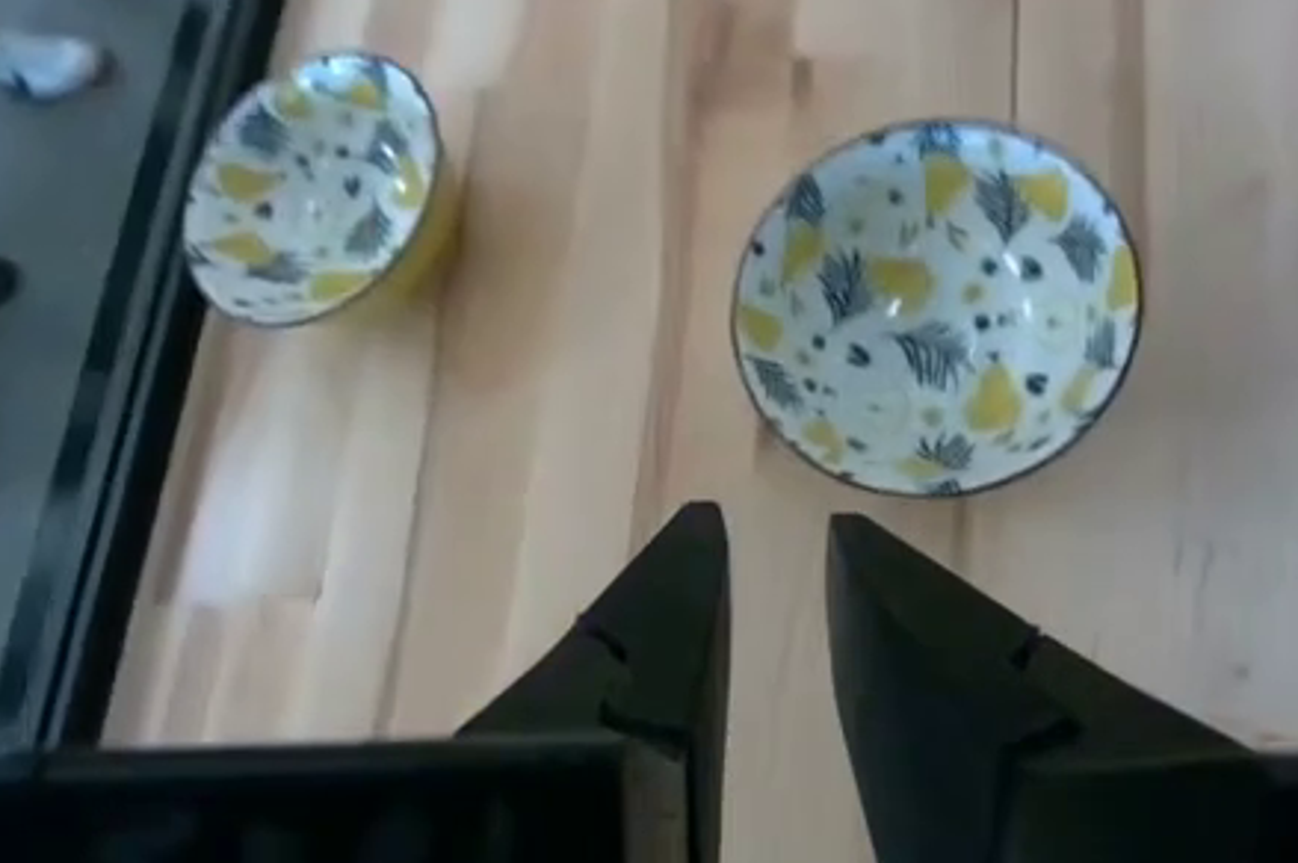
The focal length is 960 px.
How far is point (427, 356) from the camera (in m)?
0.405
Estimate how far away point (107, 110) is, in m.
1.796
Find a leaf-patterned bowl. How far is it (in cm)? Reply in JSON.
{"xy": [935, 285], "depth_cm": 33.4}
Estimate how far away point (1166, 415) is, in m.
0.309
